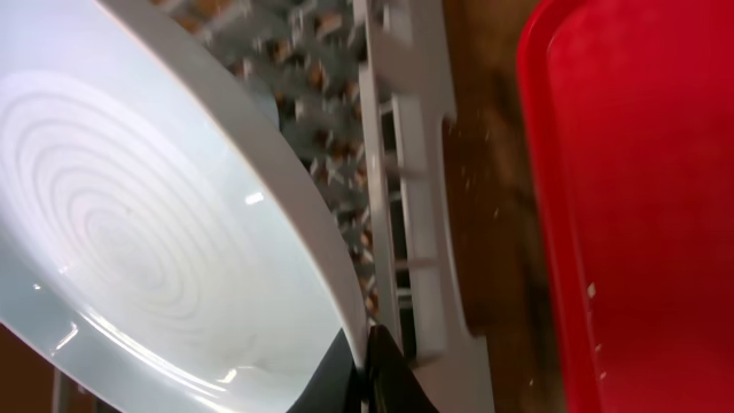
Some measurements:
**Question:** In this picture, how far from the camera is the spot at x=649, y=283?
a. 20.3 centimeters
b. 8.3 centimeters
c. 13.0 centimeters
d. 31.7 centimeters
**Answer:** a. 20.3 centimeters

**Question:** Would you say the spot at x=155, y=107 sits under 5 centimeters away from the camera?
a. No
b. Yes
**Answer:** a. No

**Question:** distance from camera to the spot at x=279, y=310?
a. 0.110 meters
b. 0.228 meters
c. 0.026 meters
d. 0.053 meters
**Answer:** a. 0.110 meters

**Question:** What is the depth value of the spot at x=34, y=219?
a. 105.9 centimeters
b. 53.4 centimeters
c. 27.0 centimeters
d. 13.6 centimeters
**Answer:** d. 13.6 centimeters

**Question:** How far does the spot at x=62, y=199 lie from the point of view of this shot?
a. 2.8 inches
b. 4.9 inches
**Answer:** b. 4.9 inches

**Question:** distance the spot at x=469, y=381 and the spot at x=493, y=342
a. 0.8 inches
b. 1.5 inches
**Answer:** b. 1.5 inches

